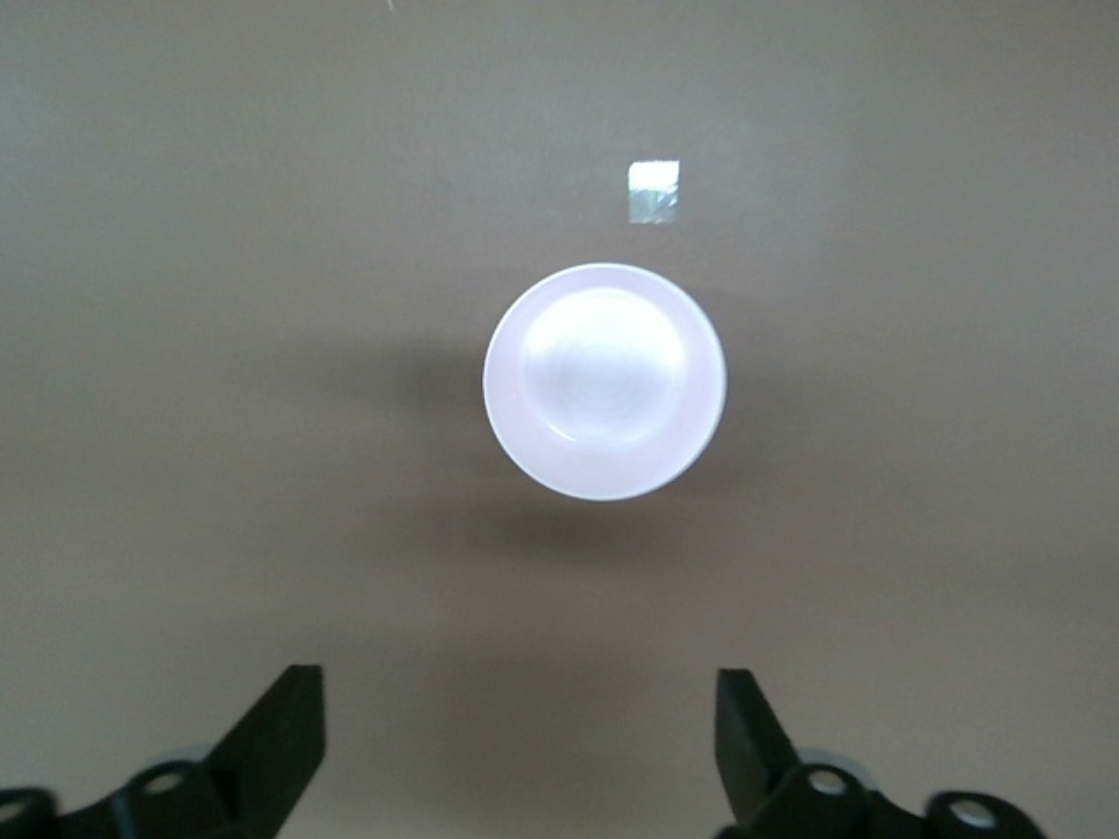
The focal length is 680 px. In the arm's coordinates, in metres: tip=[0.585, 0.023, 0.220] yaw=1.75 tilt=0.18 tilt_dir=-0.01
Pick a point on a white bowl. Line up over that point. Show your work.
White bowl: pixel (604, 376)
Going straight down, the gripper lands at: (559, 431)
Error right in the picture ≈ 0.025 m
Error up in the picture ≈ 0.031 m
Picture right, in the arm's axes = (cos(yaw), sin(yaw)) = (cos(1.75), sin(1.75)) = (-0.178, 0.984)
Picture up, in the arm's axes = (-sin(yaw), cos(yaw)) = (-0.984, -0.178)
Move = error right · picture right + error up · picture up = 0.025 · (-0.178, 0.984) + 0.031 · (-0.984, -0.178) = (-0.035, 0.019) m
Target = tip + move = (0.585, 0.023) + (-0.035, 0.019) = (0.550, 0.042) m
Length of the move = √((-0.035)² + 0.019²) = 0.040 m
Lined up before moving (within 0.02 m)? 0.040 ≥ 0.02, so no
